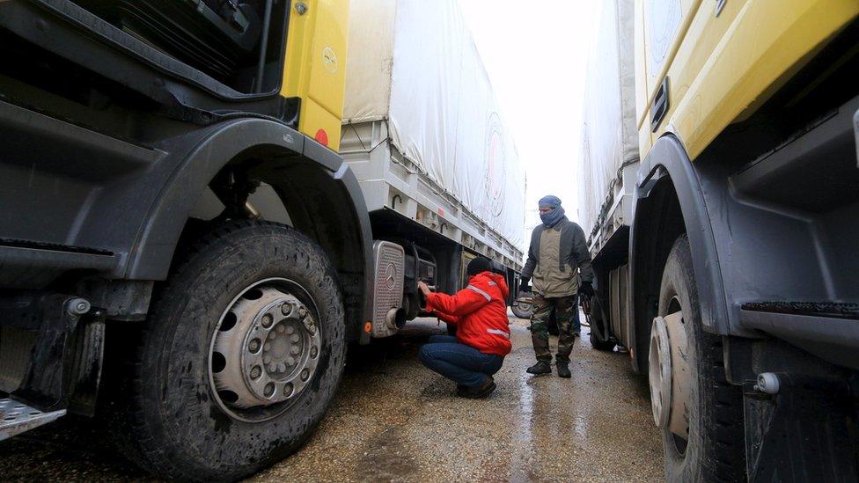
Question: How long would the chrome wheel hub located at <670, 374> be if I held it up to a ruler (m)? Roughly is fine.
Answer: 0.5

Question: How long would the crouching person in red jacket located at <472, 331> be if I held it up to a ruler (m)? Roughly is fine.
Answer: 1.0

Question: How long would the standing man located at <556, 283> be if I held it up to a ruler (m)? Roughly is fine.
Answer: 1.7

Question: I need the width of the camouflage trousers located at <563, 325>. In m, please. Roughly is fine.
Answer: 0.5

